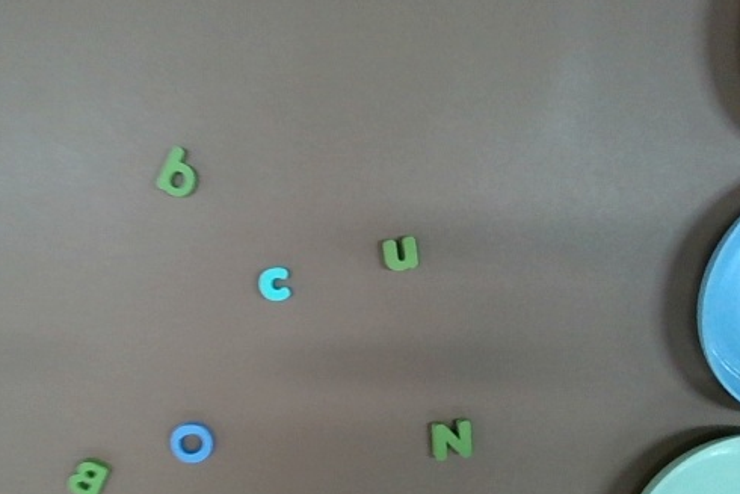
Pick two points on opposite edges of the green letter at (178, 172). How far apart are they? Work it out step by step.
Physical size ≈ 2.6 cm
Opposite edges: (165, 165), (197, 182)
Size in pixels = sqrt((197 - 165)^2 + (182 - 165)^2) = 36 px
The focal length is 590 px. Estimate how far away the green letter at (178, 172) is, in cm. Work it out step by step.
Distance from the camera = focal length * physical size / size in pixels = 590 * 2.6 / 36 = 42.6 cm
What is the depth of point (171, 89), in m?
0.411
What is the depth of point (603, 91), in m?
0.423
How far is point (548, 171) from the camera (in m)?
0.434
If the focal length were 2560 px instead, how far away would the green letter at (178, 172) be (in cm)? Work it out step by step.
Distance from the camera = focal length * physical size / size in pixels = 2560 * 2.6 / 36 = 184.9 cm
